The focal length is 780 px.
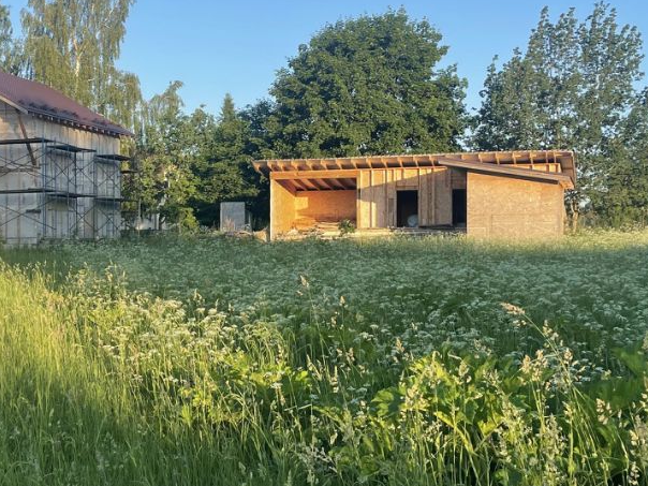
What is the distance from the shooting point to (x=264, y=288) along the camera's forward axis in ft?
24.1

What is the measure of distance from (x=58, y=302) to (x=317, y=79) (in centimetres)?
3395

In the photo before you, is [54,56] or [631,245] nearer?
[631,245]

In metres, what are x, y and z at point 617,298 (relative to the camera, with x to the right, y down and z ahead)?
(2.19, 0.42, 6.52)

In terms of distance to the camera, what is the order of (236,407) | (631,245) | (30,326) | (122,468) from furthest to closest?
(631,245), (30,326), (236,407), (122,468)

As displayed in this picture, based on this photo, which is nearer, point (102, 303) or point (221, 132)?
point (102, 303)

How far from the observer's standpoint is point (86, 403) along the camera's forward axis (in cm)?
377

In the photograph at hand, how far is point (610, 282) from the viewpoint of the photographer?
7870mm

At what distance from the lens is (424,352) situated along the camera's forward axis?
3.95 metres

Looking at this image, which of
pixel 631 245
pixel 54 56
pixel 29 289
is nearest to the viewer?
pixel 29 289

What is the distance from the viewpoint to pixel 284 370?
148 inches

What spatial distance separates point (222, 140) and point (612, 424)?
3763 centimetres

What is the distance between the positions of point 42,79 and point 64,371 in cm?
3633

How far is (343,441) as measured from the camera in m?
3.12

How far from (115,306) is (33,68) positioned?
116 feet

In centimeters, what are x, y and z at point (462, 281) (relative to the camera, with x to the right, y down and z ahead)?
(133, 38, 815)

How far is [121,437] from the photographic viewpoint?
11.0ft

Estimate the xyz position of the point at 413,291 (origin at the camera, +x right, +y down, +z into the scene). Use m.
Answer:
(0.76, 0.43, 7.26)

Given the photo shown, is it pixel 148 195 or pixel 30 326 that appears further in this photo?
pixel 148 195

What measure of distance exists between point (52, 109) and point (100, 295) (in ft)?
68.9

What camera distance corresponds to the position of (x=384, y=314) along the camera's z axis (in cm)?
594

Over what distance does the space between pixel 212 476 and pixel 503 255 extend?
1200cm

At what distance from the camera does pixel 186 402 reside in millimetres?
3785
